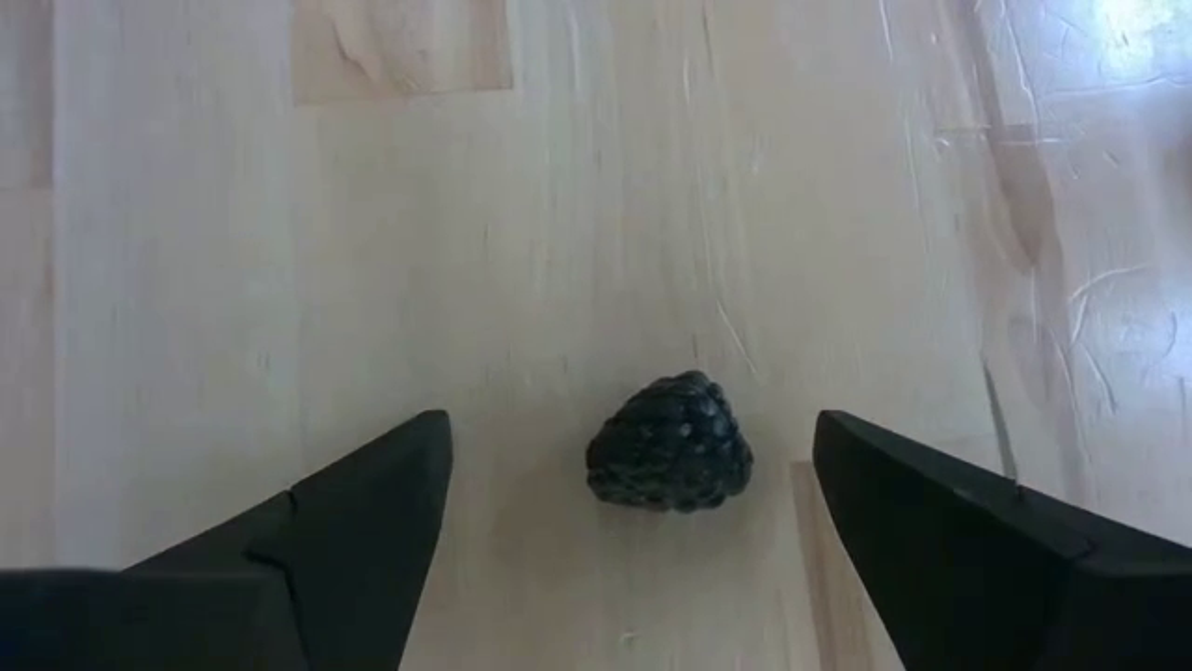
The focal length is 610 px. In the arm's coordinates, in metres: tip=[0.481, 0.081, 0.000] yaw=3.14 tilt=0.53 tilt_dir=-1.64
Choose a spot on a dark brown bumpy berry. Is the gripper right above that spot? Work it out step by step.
Dark brown bumpy berry: pixel (673, 442)
Where the gripper would land: (649, 435)
Error right in the image ≈ 0.002 m
Error up in the image ≈ -0.001 m
Image right, in the arm's axes = (cos(yaw), sin(yaw)) = (cos(3.14), sin(3.14)) = (-1.000, 0.002)
Image up, in the arm's axes = (-sin(yaw), cos(yaw)) = (-0.002, -1.000)
Move = error right × image right + error up × image up = 0.002 × (-1.000, 0.002) + (-0.001) × (-0.002, -1.000) = (-0.002, 0.001) m
New position = tip + move = (0.481, 0.081) + (-0.002, 0.001) = (0.479, 0.082) m
Distance to move = √((-0.002)² + 0.001²) = 0.002 m
Lined up (within 0.02 m)? 0.002 < 0.02, so yes
